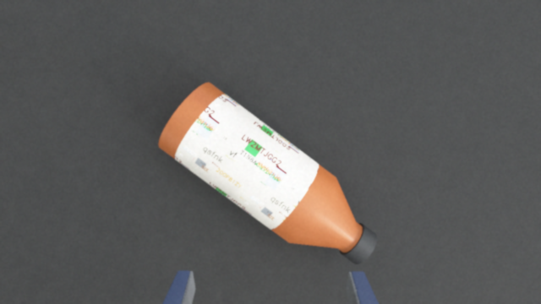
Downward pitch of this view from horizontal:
85 degrees
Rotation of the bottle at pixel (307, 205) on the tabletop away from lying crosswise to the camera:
37 degrees
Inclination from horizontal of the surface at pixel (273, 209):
32 degrees
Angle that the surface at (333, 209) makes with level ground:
34 degrees
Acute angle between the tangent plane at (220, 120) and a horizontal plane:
22 degrees
